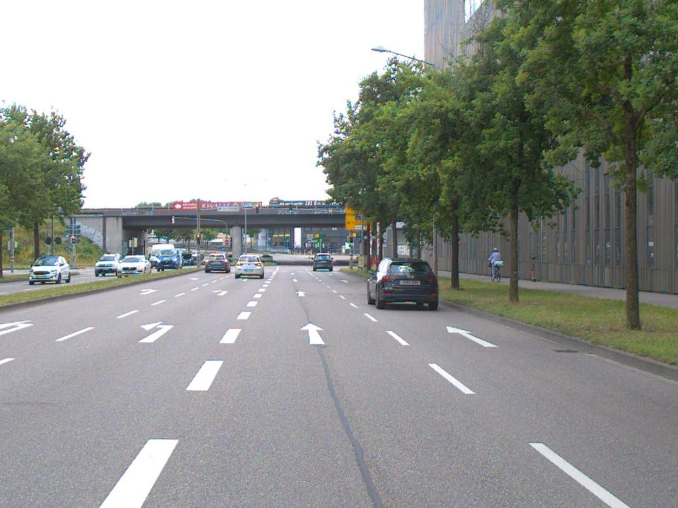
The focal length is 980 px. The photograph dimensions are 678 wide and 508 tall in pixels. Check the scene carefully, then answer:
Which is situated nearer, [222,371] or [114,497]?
[114,497]

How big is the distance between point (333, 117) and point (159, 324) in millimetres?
49782

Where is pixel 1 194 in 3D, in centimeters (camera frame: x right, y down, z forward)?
(-2121, -361, 6120)

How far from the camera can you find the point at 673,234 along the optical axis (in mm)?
34248

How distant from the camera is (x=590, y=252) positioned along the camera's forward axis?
4322 centimetres

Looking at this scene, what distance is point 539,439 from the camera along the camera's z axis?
27.7 feet

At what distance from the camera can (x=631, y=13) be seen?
16666mm

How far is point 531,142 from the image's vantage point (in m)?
27.2

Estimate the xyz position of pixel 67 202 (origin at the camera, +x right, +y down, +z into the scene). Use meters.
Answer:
(-20.70, -3.74, 74.43)

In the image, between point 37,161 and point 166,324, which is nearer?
point 166,324

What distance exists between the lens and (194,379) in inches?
467

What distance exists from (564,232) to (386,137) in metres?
13.7

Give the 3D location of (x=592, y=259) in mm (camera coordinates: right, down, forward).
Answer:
(10985, 230, 43067)

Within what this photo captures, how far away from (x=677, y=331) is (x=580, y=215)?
2789 centimetres

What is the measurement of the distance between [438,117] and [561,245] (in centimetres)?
2111

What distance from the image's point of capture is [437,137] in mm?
29778

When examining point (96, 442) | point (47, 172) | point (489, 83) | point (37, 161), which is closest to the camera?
point (96, 442)

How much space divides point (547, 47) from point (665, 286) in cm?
1697

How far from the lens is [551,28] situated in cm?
2020

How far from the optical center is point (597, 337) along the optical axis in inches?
661

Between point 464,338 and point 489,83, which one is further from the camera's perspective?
point 489,83

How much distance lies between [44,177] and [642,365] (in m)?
59.3

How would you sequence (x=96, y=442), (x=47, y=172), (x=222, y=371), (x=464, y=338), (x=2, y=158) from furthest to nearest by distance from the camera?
1. (x=47, y=172)
2. (x=2, y=158)
3. (x=464, y=338)
4. (x=222, y=371)
5. (x=96, y=442)
